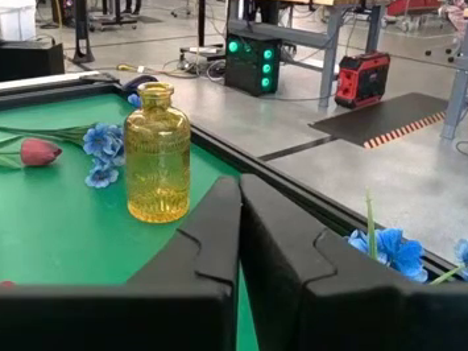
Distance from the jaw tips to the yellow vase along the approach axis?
27.4 cm
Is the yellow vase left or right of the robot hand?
left
